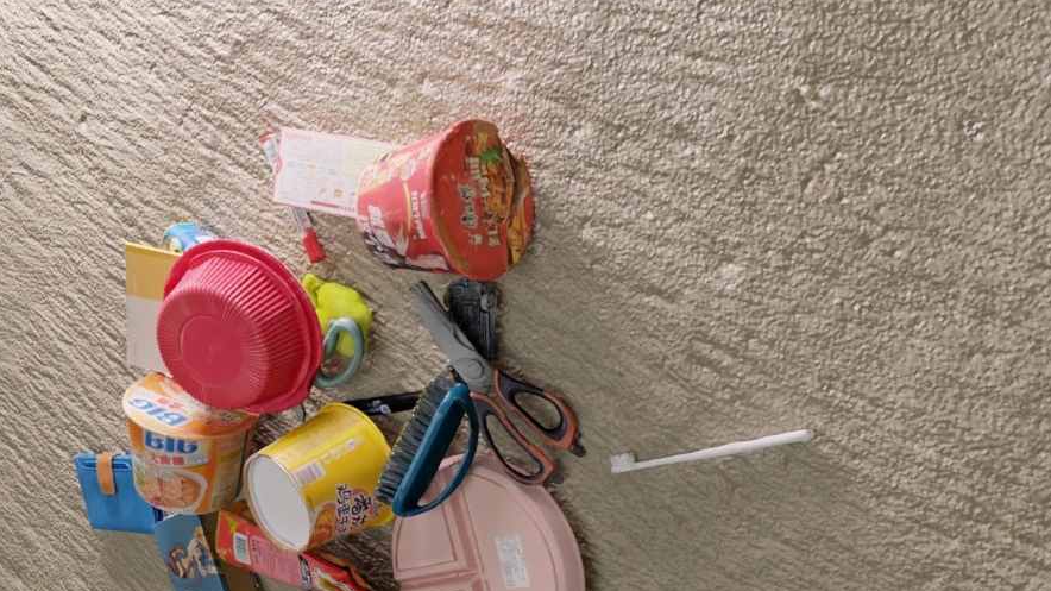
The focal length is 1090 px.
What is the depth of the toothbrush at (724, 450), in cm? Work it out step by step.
Edge pixels: (610, 465), (814, 435)
Actual size parallel to the image plane ≈ 17.3 cm
Size in pixels = √((814 − 610)² + (465 − 435)²) = 206 px
Distance = focal length × actual size / size in pixels = 1090 × 17.3 / 206 = 91.5 cm
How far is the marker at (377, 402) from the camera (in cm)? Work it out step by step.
Edge pixels: (344, 402), (421, 392)
Actual size parallel to the image plane ≈ 7.9 cm
Size in pixels = √((421 − 344)² + (402 − 392)²) = 78 px
Distance = focal length × actual size / size in pixels = 1090 × 7.9 / 78 = 110.4 cm
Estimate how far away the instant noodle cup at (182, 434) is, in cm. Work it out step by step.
Edge pixels: (169, 377), (169, 514)
Actual size parallel to the image plane ≈ 15.2 cm
Size in pixels = 514 − 377 = 137 px
Distance = focal length × actual size / size in pixels = 1090 × 15.2 / 137 = 120.9 cm
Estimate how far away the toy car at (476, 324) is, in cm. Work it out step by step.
Edge pixels: (489, 284), (487, 361)
Actual size parallel to the image plane ≈ 7.2 cm
Size in pixels = √((489 − 487)² + (361 − 284)²) = 77 px
Distance = focal length × actual size / size in pixels = 1090 × 7.2 / 77 = 101.9 cm
